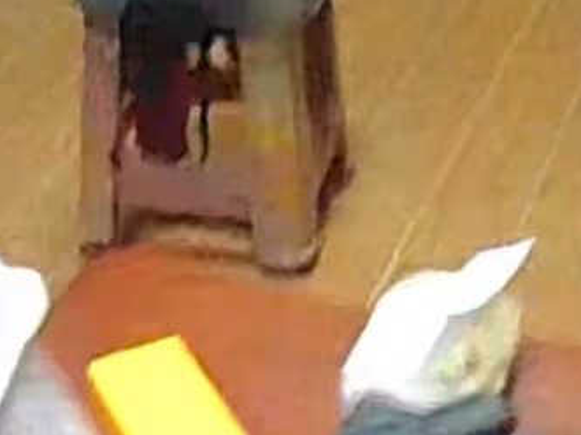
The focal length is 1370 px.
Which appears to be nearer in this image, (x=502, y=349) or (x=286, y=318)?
(x=502, y=349)

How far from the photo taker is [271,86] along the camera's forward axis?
1.879 meters

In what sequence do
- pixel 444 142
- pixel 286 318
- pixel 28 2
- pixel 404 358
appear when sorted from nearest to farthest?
pixel 404 358 → pixel 286 318 → pixel 444 142 → pixel 28 2

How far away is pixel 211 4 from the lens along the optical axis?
1.870m

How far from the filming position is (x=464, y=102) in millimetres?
2419

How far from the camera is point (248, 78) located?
1.890m

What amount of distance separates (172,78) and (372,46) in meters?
0.709

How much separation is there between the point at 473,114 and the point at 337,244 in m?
0.499

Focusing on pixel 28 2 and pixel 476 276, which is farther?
pixel 28 2

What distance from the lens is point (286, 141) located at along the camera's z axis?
190.1 cm

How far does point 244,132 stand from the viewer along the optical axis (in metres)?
1.903

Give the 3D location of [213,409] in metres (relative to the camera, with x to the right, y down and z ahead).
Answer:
(-0.050, 0.125, 0.897)

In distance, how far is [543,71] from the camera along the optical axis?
97.28 inches

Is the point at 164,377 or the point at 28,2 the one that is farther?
the point at 28,2

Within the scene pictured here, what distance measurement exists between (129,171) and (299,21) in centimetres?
32.6

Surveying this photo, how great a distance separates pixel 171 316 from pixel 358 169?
2.625 ft

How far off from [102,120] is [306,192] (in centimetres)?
30.4

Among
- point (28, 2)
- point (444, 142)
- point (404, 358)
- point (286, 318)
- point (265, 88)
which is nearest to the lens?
point (404, 358)

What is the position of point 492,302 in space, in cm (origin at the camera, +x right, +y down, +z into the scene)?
(13.4, 5.7, 91.8)

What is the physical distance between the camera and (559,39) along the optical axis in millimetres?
2549

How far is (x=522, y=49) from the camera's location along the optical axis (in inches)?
100.00

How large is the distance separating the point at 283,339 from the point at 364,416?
1.976 ft

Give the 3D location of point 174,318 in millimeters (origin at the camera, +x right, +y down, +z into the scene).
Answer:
(-125, 109, 1478)
